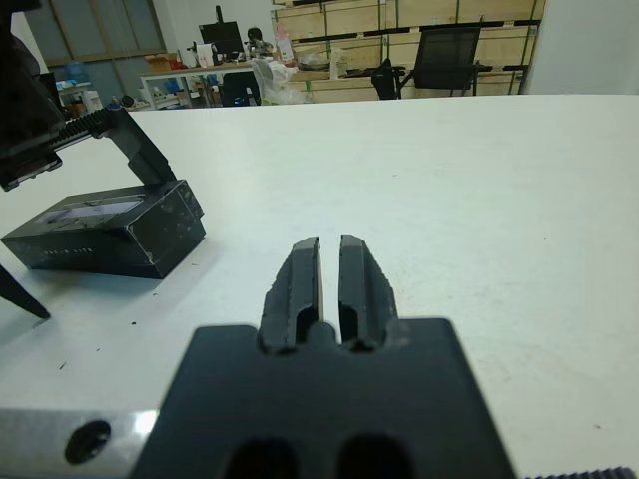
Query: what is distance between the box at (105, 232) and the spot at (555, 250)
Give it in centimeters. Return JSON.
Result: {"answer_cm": 24.8}
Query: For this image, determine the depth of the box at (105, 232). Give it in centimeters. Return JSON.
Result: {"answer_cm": 15.9}
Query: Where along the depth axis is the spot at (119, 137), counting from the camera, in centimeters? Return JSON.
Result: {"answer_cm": 18.5}
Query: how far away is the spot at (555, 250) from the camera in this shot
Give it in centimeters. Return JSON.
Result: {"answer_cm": 16.5}
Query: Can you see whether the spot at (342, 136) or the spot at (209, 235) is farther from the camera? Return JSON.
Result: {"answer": "spot at (342, 136)"}
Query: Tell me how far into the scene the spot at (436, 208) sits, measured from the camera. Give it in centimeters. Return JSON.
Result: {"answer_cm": 21.8}
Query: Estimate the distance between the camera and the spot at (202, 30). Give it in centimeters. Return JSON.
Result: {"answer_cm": 390.4}
